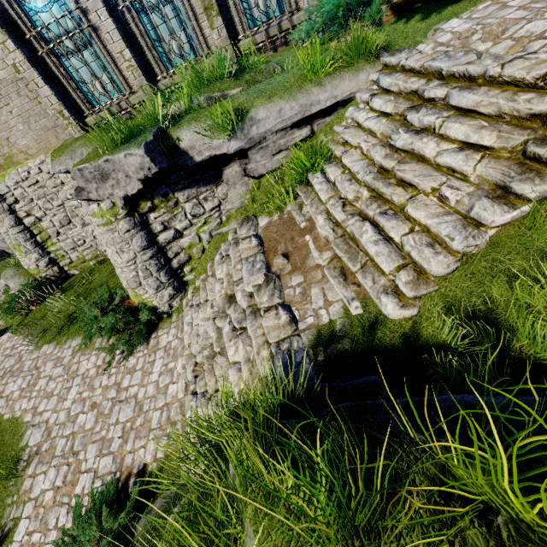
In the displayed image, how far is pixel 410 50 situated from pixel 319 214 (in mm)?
3528

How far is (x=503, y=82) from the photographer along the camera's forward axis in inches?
133

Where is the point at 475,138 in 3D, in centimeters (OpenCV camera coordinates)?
(247, -165, 334)

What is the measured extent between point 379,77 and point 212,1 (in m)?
6.09

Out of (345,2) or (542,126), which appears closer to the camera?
(542,126)

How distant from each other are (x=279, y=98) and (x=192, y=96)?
2.60m

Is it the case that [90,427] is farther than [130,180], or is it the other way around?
[90,427]

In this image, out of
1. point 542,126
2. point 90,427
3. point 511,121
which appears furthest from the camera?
point 90,427

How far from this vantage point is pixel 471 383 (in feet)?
8.25

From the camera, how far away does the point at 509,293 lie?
8.38 ft

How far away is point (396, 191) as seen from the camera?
13.0ft

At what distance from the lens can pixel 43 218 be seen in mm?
11562

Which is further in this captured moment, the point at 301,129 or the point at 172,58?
the point at 172,58

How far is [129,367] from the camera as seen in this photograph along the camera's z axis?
7379 mm

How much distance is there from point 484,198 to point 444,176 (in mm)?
738

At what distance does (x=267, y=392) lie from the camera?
8.48 ft

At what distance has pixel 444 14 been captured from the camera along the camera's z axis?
546cm

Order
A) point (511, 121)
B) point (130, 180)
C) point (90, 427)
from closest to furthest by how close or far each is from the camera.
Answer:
1. point (511, 121)
2. point (130, 180)
3. point (90, 427)

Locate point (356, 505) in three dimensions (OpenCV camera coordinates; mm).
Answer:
(459, 1277, 1505)

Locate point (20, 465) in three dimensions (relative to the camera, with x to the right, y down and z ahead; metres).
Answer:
(-6.14, 4.65, 6.63)

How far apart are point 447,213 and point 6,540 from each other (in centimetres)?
1010

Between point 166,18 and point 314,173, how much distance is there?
7493 millimetres

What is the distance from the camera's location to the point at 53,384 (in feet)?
26.2
